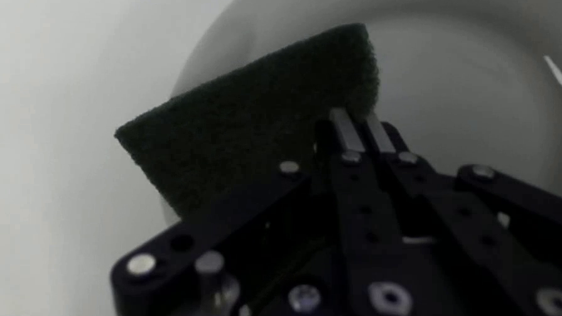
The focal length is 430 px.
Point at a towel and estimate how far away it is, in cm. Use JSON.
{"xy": [248, 118], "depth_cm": 16.9}
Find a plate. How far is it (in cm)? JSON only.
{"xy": [475, 86], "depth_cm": 20.3}
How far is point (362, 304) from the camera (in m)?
0.069
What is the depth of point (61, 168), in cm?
23.4
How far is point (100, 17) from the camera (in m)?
0.204
